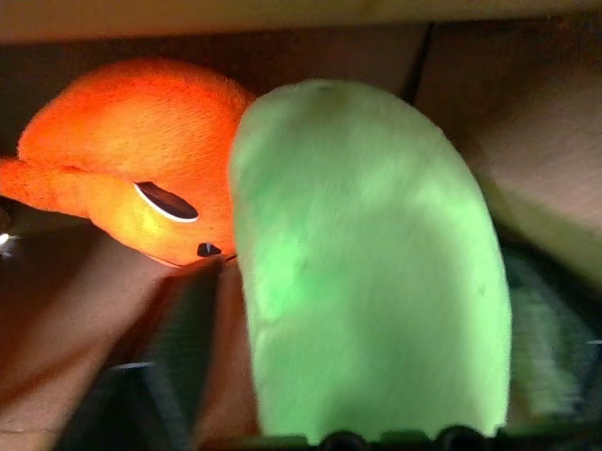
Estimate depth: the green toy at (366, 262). 7.4 centimetres
